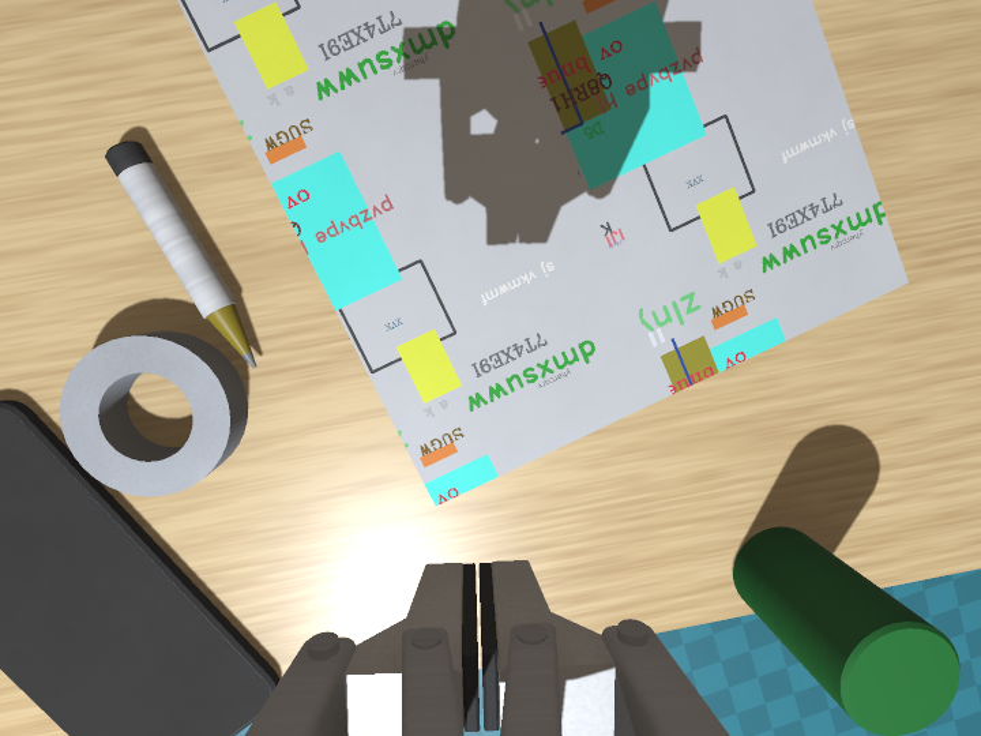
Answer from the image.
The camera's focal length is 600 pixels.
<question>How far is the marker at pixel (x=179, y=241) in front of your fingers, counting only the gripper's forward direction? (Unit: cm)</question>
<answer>10.9cm.</answer>
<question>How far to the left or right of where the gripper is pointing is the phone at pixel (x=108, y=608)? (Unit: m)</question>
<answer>Left 0.141m.</answer>
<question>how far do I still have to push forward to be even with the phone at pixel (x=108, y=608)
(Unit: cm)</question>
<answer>10.8cm.</answer>
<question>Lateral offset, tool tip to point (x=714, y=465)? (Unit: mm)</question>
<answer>Right 99mm.</answer>
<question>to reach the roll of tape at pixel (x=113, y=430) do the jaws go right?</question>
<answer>No.</answer>
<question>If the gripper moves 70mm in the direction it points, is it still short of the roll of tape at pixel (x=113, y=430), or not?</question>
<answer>Yes.</answer>
